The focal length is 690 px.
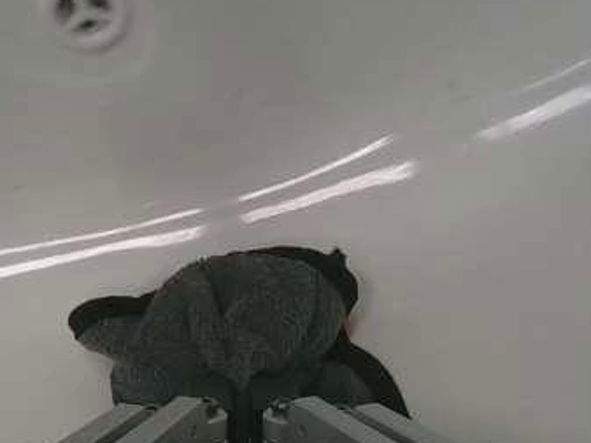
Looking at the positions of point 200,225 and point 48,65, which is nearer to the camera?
point 48,65

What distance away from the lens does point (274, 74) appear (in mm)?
250

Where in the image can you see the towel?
(239, 324)

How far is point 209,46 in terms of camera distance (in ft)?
0.791

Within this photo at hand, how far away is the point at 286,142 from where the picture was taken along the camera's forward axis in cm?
26.4

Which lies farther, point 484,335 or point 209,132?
point 209,132

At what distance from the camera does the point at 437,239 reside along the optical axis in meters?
0.253

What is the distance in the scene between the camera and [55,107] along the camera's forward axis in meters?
0.249

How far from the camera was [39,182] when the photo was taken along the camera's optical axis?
0.267m

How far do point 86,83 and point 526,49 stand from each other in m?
0.156

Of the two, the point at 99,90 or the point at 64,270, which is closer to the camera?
the point at 99,90

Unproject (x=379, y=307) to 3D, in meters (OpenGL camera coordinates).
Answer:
(0.029, -0.031, -0.251)

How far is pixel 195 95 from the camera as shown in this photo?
9.94 inches

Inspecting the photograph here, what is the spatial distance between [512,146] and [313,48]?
79 mm

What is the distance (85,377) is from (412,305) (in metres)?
0.128

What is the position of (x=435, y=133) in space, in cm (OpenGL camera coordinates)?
(5.0, 3.2, -26.0)

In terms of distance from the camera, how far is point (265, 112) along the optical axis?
0.258m
